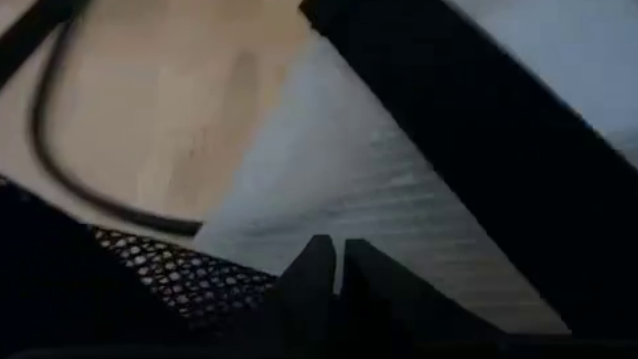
- Of the spot at pixel (559, 16) and the spot at pixel (108, 207), which lies nearer to the camera? Format: JSON
- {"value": "spot at pixel (559, 16)"}
- Which is nearer to the camera, would you say: the spot at pixel (166, 139) or the spot at pixel (561, 88)? Format: JSON
- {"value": "spot at pixel (561, 88)"}
- The spot at pixel (588, 15) — depth (meters)? Format: JSON
- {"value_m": 0.121}
- The spot at pixel (411, 296) or the spot at pixel (283, 102), which one's closer? Format: JSON
- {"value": "spot at pixel (411, 296)"}
- From the spot at pixel (411, 296), how far is the spot at pixel (166, 139) (meters)? Format: JSON
- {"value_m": 0.108}
- How distant is the spot at pixel (561, 88) from the spot at pixel (283, 102) (meters)? Format: JSON
- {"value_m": 0.079}
